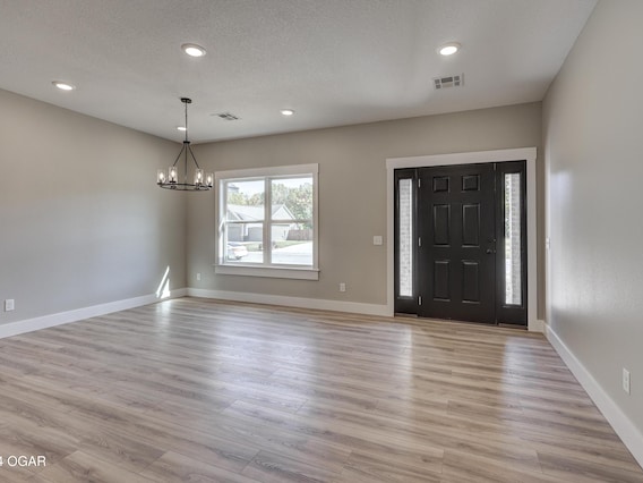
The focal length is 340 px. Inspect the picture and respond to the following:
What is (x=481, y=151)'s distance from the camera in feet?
14.6

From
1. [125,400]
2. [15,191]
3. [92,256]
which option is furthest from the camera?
[92,256]

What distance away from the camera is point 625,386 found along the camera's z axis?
197 cm

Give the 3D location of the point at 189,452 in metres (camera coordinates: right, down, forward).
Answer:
(-0.72, 1.16, 1.89)

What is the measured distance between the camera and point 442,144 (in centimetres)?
465

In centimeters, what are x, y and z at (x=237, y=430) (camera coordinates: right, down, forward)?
(-52, 115, 210)

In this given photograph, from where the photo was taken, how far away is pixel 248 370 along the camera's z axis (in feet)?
9.91

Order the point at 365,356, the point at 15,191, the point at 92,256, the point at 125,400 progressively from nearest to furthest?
the point at 125,400 < the point at 365,356 < the point at 15,191 < the point at 92,256

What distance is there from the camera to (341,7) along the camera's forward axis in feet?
8.15

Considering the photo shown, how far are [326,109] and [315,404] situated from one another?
3.56m

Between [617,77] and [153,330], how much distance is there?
4.91m

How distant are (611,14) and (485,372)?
272 centimetres

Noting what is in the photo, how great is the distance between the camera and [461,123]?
456cm

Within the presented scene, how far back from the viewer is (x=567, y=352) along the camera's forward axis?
3091 mm

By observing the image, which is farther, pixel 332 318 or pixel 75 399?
pixel 332 318

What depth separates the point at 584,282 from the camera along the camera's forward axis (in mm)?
2659

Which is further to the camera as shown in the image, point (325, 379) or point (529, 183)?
point (529, 183)

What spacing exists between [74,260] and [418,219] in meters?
4.73

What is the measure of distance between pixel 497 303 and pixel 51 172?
594cm

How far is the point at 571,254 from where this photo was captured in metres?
3.00

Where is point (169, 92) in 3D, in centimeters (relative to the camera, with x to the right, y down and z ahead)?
(-176, -172, 398)

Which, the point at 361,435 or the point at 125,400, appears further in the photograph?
the point at 125,400

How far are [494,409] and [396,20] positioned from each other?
2919 mm
